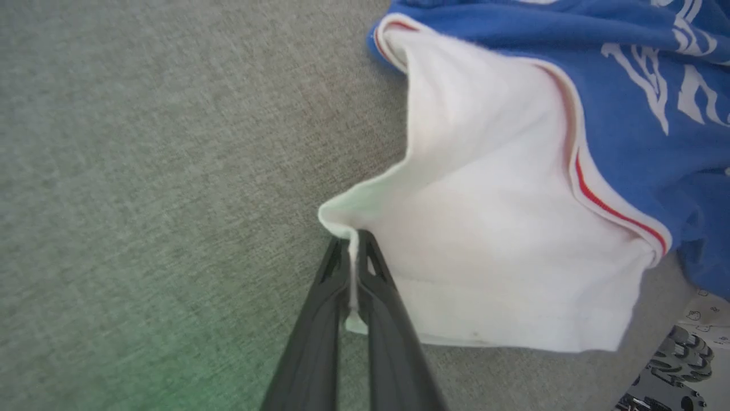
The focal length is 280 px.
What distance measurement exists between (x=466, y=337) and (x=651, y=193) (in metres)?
0.116

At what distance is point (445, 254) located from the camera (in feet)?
0.339

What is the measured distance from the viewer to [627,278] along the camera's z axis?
0.113 metres

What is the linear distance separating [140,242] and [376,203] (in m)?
0.074

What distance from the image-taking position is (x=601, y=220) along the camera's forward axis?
0.390ft

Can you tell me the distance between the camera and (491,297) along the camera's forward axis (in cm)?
10.5

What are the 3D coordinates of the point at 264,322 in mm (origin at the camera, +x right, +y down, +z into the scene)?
(-30, 39, 88)

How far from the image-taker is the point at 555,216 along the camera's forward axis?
0.113 metres

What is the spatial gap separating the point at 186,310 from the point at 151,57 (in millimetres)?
88

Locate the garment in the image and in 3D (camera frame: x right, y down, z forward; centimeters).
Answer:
(627, 86), at (14.3, -6.0, 14.5)

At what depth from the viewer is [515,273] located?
10.6 cm

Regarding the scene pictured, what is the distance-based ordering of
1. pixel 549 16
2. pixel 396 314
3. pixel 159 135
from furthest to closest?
1. pixel 549 16
2. pixel 159 135
3. pixel 396 314

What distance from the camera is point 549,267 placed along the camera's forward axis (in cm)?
10.8

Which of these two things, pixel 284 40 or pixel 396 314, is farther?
pixel 284 40

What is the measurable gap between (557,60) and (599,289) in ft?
0.342

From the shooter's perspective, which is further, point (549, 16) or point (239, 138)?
point (549, 16)

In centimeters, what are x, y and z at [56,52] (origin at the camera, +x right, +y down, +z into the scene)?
(-10.7, -5.1, 9.2)

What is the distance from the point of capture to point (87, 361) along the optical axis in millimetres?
75
